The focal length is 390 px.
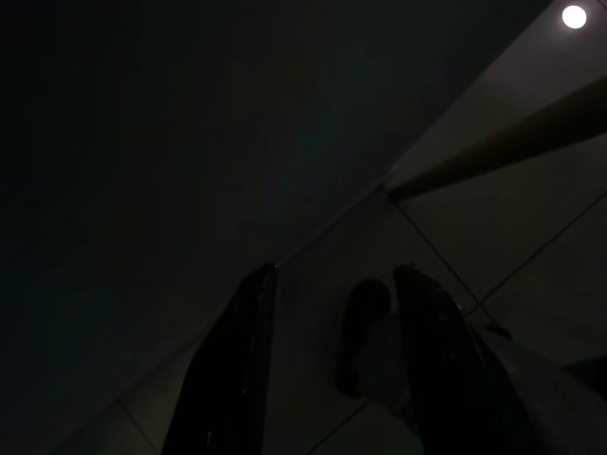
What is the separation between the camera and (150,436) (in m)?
0.621

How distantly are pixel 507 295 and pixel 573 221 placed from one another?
183mm

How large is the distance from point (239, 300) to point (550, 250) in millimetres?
735

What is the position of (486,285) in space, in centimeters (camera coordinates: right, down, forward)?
(30.6, 10.1, 65.6)

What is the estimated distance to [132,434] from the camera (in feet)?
2.031

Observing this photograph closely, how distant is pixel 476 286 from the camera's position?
0.655 meters

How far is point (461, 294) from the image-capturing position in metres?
0.651

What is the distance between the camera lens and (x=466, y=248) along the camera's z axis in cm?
66.2

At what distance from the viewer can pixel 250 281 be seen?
90 millimetres

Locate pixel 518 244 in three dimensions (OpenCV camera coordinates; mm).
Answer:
(368, 31, 669)

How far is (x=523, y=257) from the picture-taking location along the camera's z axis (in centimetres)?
66.7

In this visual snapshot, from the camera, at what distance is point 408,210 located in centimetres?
66.2

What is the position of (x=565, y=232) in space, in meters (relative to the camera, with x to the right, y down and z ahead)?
(0.458, 0.011, 0.678)

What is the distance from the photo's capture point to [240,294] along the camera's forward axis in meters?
0.087
